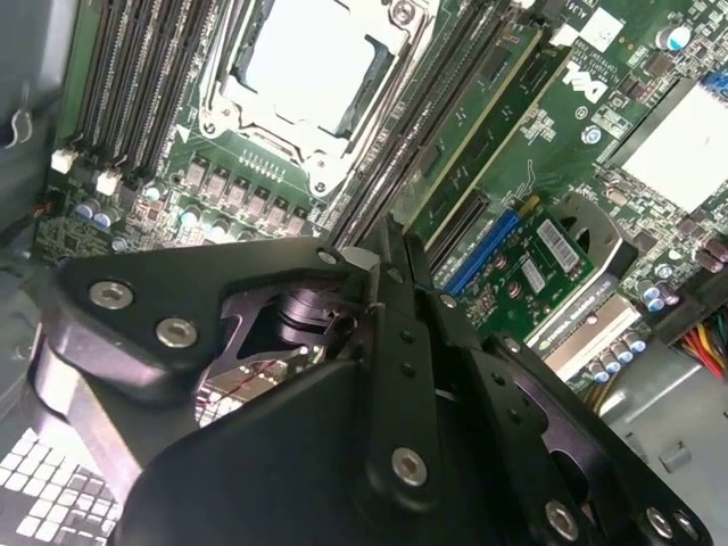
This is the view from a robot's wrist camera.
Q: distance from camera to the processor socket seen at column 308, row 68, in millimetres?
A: 182 mm
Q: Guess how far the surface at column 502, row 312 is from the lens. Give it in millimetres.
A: 190 mm
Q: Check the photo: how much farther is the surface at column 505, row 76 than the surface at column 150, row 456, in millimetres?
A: 104 mm
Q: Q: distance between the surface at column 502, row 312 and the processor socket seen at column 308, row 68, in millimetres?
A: 128 mm
